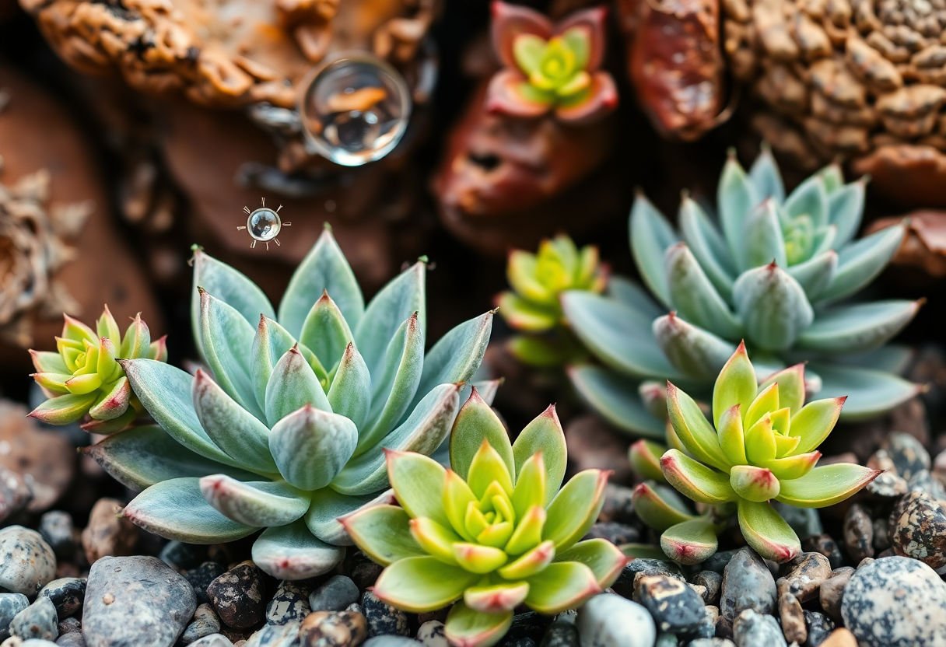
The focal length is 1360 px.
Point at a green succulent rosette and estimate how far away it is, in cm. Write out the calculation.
Position in the image: (289, 410)
Edges: (125, 515), (491, 313)
Apparent size = sqrt((491 - 125)^2 + (515 - 313)^2) = 418 px
Actual size: about 9.7 cm
Distance from the camera = focal length * actual size / apparent size = 1360 * 9.7 / 418 = 31.6 cm
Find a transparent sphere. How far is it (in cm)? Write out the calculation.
Position in the image: (355, 109)
Edges: (324, 156), (386, 64)
Apparent size = sqrt((386 - 324)^2 + (156 - 64)^2) = 111 px
Actual size: about 3.2 cm
Distance from the camera = focal length * actual size / apparent size = 1360 * 3.2 / 111 = 39.2 cm
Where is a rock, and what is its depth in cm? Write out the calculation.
Position in the image: (747, 585)
Edges: (734, 620), (752, 550)
Apparent size = sqrt((752 - 734)^2 + (620 - 550)^2) = 72 px
Actual size: about 1.6 cm
Distance from the camera = focal length * actual size / apparent size = 1360 * 1.6 / 72 = 30.2 cm
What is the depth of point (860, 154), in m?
0.39
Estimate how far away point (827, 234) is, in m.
0.36
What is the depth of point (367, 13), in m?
0.41
